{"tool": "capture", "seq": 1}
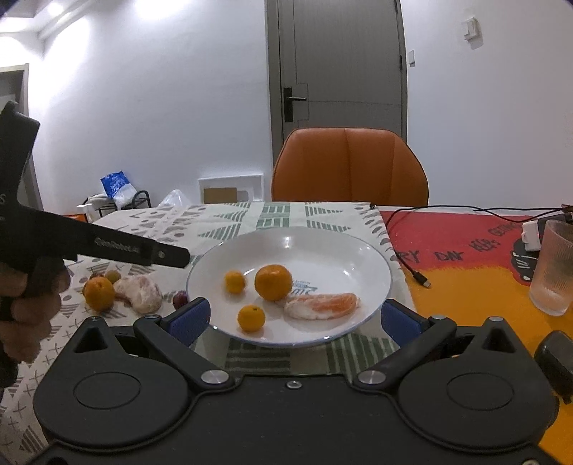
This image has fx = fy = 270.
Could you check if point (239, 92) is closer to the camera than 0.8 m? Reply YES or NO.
NO
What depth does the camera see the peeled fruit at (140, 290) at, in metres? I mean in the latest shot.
Approximately 0.28 m.
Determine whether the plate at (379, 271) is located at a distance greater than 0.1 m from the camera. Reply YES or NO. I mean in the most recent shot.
YES
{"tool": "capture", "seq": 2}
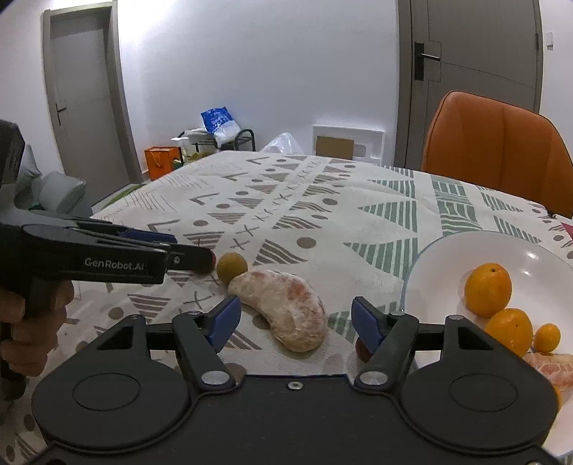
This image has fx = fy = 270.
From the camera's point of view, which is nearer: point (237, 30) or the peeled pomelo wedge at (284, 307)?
The nearer one is the peeled pomelo wedge at (284, 307).
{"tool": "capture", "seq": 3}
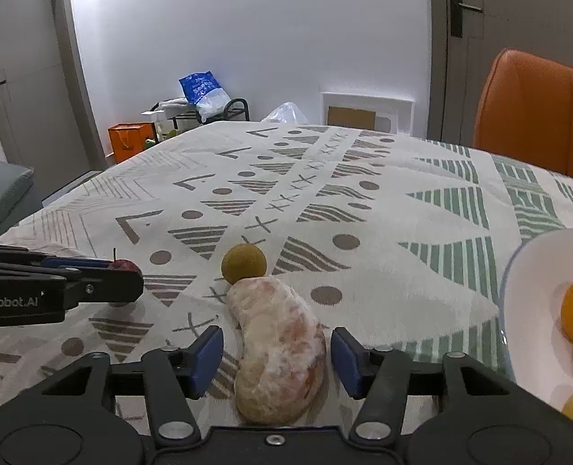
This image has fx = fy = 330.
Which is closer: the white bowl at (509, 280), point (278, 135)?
The white bowl at (509, 280), I think.
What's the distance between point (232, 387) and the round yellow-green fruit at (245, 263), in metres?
Somewhere around 0.07 m.
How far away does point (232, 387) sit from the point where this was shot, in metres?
Close to 0.15 m.
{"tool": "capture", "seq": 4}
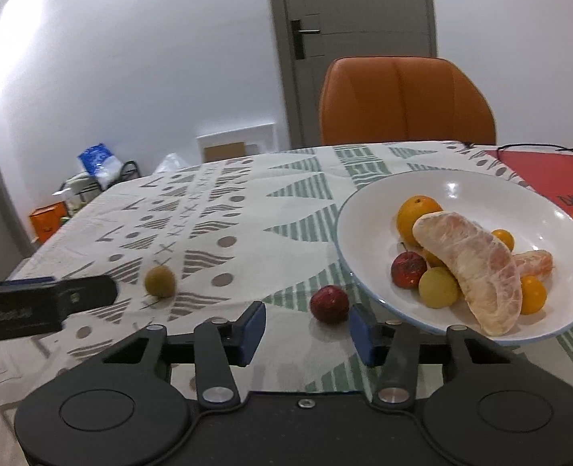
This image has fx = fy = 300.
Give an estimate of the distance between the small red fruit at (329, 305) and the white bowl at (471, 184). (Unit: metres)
I get 0.19 m.
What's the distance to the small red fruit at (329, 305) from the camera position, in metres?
It's about 0.18 m away.
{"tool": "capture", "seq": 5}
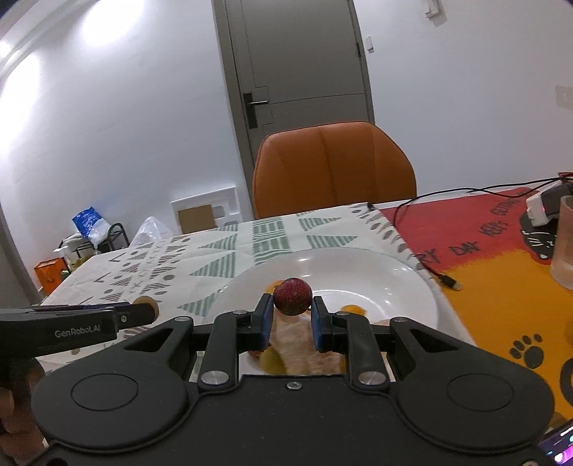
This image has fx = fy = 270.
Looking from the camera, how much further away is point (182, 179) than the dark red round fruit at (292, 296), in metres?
Approximately 1.52 m.
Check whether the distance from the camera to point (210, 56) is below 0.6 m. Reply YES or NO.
NO
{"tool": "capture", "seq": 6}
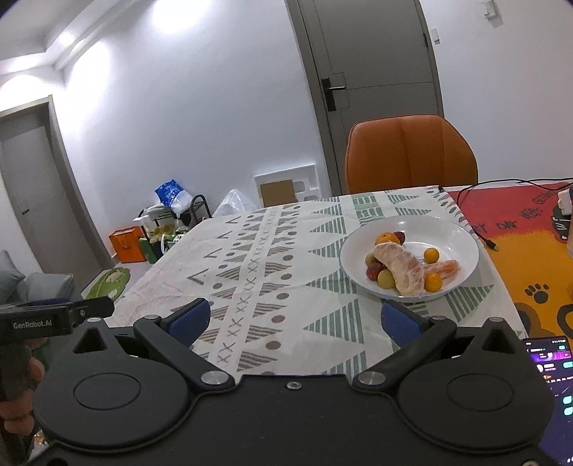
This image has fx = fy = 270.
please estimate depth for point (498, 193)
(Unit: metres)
Roughly 0.52 m.
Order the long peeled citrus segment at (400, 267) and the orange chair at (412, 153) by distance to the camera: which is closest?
The long peeled citrus segment.
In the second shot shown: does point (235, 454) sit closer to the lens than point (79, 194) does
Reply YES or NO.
YES
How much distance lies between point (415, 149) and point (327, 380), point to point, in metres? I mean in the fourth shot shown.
Approximately 0.40 m.
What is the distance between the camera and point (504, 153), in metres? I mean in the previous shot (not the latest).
Maybe 0.61 m.
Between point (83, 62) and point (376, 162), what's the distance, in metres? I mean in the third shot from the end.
2.06 m or so.
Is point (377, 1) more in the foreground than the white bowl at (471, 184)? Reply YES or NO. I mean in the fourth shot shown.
NO
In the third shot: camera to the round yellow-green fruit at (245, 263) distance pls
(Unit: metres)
Close to 0.20 m.
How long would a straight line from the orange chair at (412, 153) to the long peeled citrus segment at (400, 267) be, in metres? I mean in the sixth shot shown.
I get 0.68 m.
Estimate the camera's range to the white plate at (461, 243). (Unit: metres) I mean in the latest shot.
0.35 m, roughly.
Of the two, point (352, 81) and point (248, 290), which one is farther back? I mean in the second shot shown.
Point (352, 81), by depth.
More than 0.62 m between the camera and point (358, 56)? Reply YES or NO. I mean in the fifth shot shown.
YES
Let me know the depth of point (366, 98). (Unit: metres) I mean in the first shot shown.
Depth: 1.52 m.
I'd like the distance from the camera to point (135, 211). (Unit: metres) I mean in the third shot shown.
0.30 m, roughly.
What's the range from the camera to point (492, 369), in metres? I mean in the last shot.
The depth is 0.05 m.
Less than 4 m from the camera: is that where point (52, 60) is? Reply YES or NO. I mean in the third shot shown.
YES
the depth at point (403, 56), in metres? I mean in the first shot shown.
Somewhere near 1.37 m.
